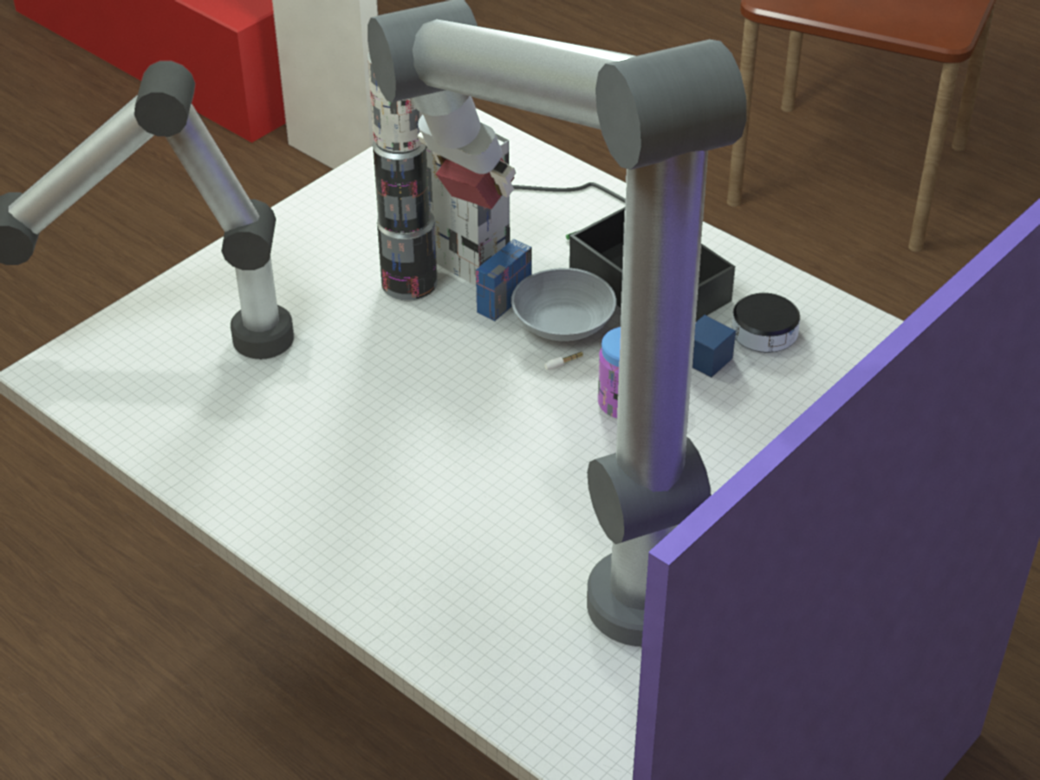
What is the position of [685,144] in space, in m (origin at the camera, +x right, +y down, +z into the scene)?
(0.136, -0.202, 1.404)

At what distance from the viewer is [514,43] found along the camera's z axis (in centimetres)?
159.4

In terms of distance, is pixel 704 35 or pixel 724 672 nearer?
pixel 724 672

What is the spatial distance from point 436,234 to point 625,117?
2.879 ft

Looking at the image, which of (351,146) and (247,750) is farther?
(351,146)

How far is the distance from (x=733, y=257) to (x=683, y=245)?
32.53 inches

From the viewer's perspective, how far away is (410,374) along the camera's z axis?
2.127 m

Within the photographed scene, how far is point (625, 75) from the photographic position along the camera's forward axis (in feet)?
4.524

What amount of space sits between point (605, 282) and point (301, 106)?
154.5cm

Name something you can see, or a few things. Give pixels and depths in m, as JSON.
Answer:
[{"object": "plug", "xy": [562, 360], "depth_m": 2.130}, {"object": "box", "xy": [502, 278], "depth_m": 2.169}]

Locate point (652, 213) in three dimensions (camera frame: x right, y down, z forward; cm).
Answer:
(11.3, -15.1, 146.2)

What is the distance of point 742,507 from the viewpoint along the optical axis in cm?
138.9

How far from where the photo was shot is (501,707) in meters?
1.752

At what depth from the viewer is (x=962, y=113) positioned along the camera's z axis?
3598 millimetres

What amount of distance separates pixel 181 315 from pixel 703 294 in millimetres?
673

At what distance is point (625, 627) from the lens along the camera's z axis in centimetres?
178.9

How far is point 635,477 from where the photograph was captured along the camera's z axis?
5.491ft

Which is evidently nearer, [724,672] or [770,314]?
[724,672]
